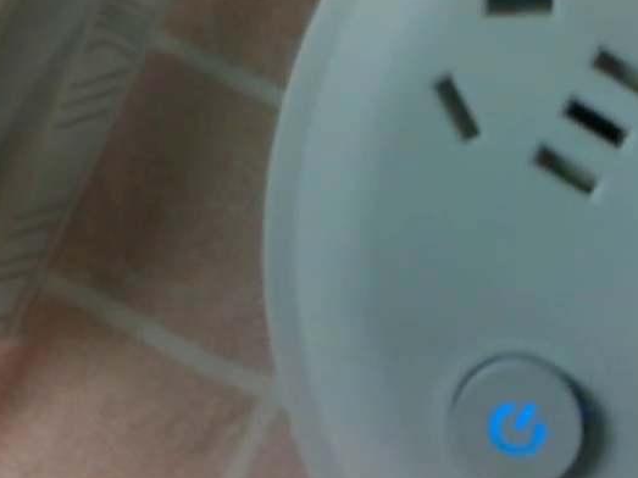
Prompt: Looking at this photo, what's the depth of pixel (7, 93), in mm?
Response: 156 mm

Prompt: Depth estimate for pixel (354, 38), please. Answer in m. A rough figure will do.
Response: 0.13 m

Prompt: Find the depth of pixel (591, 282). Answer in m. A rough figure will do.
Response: 0.12 m

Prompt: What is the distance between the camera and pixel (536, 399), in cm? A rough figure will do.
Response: 12 cm

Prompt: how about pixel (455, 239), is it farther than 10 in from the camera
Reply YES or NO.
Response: NO

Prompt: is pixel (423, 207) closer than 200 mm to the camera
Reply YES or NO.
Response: YES

